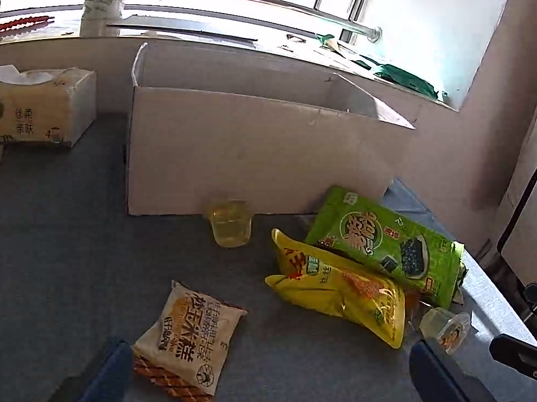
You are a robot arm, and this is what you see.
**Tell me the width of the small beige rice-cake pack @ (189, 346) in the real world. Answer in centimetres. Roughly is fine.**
Around 5 centimetres

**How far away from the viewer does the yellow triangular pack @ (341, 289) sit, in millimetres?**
Around 245 millimetres

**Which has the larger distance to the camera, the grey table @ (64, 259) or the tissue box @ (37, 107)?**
The tissue box

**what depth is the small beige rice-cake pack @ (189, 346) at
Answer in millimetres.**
Around 189 millimetres

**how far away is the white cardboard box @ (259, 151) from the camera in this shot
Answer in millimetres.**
Around 282 millimetres

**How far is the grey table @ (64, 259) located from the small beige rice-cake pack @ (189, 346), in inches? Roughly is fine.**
Around 5 inches

